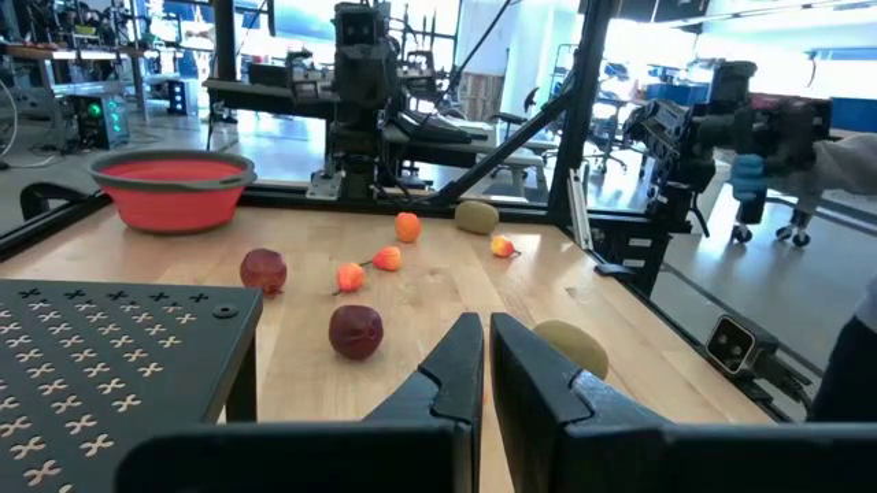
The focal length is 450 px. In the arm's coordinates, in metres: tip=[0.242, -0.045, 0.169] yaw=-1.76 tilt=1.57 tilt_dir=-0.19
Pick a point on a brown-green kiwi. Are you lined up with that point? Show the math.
Brown-green kiwi: at (558, 333)
Where the gripper would land if lowered straight down: below the image
Error right in the image ~ 0.103 m
Error up in the image ~ 0.233 m
Image right, in the arm's axes = (cos(yaw), sin(yaw)) = (cos(-1.76), sin(-1.76)) = (-0.188, -0.982)
Image up, in the arm's axes = (-sin(yaw), cos(yaw)) = (0.982, -0.188)
Move = error right * image right + error up * image up = 0.103 * (-0.188, -0.982) + 0.233 * (0.982, -0.188) = (0.209, -0.145) m
Target = tip + move = (0.242, -0.045) + (0.209, -0.145) = (0.451, -0.190) m
Length of the move = sqrt(0.209**2 + (-0.145)**2) = 0.254 m
Lined up (within 0.02 m)? 0.254 >= 0.02, so no
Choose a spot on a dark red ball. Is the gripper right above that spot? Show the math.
Dark red ball: at (354, 323)
Where the gripper would land if lowered straight down: below the image
Error right in the image ~ -0.068 m
Error up in the image ~ 0.229 m
Image right, in the arm's axes = (cos(yaw), sin(yaw)) = (cos(-1.76), sin(-1.76)) = (-0.188, -0.982)
Image up, in the arm's axes = (-sin(yaw), cos(yaw)) = (0.982, -0.188)
Move = error right * image right + error up * image up = -0.068 * (-0.188, -0.982) + 0.229 * (0.982, -0.188) = (0.238, 0.024) m
Target = tip + move = (0.242, -0.045) + (0.238, 0.024) = (0.480, -0.021) m
Length of the move = sqrt(0.238**2 + 0.024**2) = 0.239 m
Lined up (within 0.02 m)? 0.239 >= 0.02, so no
